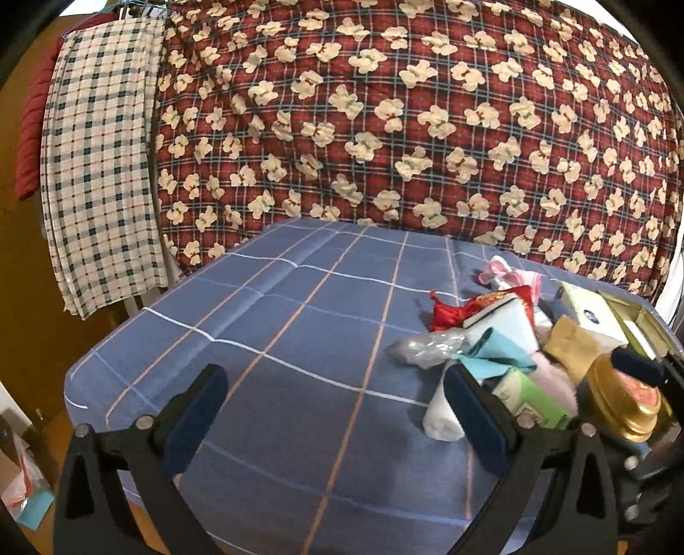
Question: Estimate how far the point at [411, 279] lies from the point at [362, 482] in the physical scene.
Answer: Approx. 28 cm.

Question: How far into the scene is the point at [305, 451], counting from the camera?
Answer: Approx. 14 cm.

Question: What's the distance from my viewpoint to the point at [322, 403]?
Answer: Approx. 18 cm.

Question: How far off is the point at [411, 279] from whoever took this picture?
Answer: Approx. 36 cm.

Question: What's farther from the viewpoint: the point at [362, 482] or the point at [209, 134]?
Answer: The point at [209, 134].

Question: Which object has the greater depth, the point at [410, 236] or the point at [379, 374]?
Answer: The point at [410, 236].

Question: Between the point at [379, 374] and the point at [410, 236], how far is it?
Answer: Approx. 39 cm.

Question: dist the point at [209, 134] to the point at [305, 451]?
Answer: Approx. 76 cm.

